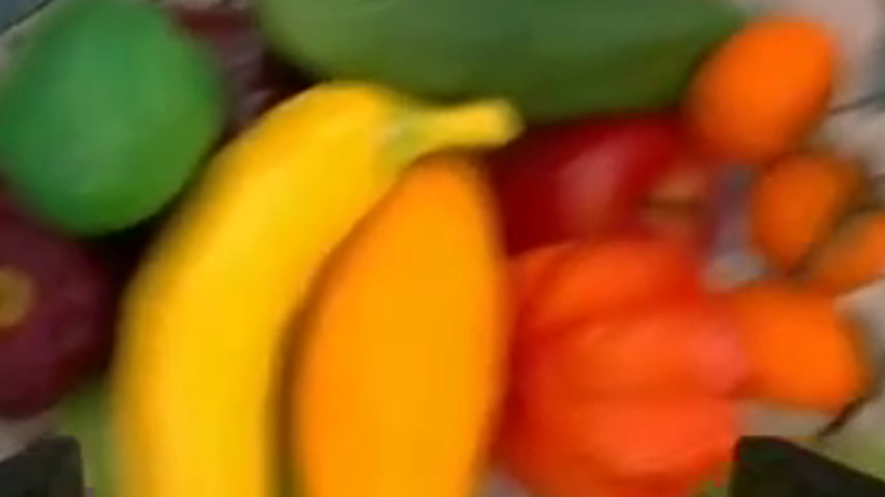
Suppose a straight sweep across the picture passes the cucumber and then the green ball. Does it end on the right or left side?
left
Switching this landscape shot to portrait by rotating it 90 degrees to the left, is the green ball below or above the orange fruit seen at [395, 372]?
below
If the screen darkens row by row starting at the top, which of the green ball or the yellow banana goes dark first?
the green ball
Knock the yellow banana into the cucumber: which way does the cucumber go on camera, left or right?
right
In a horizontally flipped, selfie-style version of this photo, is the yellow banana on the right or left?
right
